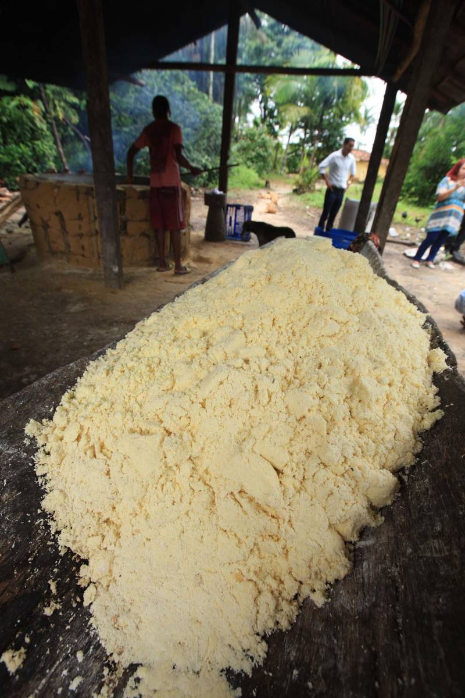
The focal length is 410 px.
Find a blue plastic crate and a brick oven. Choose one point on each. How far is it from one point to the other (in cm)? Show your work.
Blue plastic crate: at (337, 237), depth ≈ 474.8 cm
Brick oven: at (79, 220), depth ≈ 461.1 cm
Offset across the image ≈ 297.4 cm
Depth offset = 474.8 - 461.1 = 13.7 cm
Straight-line distance = sqrt(offset across the image^2 + depth offset^2) = sqrt(297.4^2 + 13.7^2) = 297.7 cm
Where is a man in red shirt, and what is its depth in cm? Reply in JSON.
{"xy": [164, 178], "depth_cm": 426.3}
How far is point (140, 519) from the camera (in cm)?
159.0
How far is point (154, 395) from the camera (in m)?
1.722
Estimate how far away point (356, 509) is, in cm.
155.6
